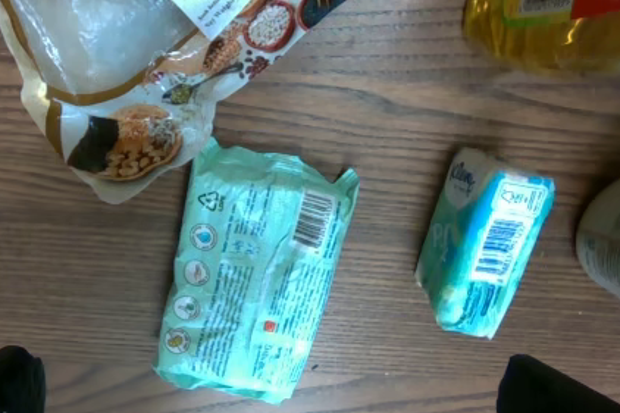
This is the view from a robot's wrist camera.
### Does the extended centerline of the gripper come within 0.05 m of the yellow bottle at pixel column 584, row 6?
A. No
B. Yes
A

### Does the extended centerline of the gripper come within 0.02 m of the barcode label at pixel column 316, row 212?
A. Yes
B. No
B

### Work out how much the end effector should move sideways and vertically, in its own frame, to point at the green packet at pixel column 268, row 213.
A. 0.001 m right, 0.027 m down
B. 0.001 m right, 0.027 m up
A

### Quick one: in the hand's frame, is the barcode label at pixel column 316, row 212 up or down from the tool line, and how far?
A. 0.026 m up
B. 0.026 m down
B

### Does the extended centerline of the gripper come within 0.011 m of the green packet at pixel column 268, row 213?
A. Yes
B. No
B

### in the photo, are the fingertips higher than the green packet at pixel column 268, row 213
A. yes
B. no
B

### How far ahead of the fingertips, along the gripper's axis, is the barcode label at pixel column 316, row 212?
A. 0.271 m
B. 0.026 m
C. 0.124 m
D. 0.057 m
C

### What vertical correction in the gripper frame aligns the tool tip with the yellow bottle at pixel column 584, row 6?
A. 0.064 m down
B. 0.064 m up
B

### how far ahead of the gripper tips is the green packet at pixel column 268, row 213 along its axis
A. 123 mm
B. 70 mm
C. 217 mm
A

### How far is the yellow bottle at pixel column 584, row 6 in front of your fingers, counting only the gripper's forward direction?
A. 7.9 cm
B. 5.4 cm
A

